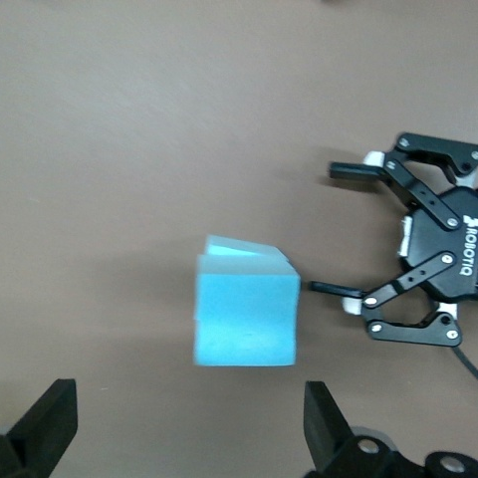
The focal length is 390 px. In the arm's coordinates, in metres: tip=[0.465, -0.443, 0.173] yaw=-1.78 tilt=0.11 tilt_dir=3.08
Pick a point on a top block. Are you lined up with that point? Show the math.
Top block: at (247, 321)
Where the gripper would land: (196, 329)
Error right in the picture ≈ 0.029 m
Error up in the picture ≈ 0.005 m
Picture right, in the arm's axes = (cos(yaw), sin(yaw)) = (cos(-1.78), sin(-1.78)) = (-0.208, -0.978)
Picture up, in the arm's axes = (-sin(yaw), cos(yaw)) = (0.978, -0.208)
Move = error right × picture right + error up × picture up = 0.029 × (-0.208, -0.978) + 0.005 × (0.978, -0.208) = (-0.001, -0.029) m
Target = tip + move = (0.465, -0.443) + (-0.001, -0.029) = (0.464, -0.472) m
Length of the move = √((-0.001)² + (-0.029)²) = 0.029 m
Lined up (within 0.02 m)? 0.029 ≥ 0.02, so no
